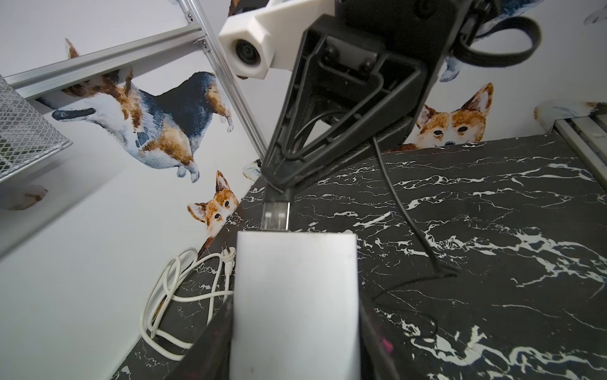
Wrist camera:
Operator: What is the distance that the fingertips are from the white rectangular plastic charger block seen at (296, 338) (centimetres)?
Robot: 2.6
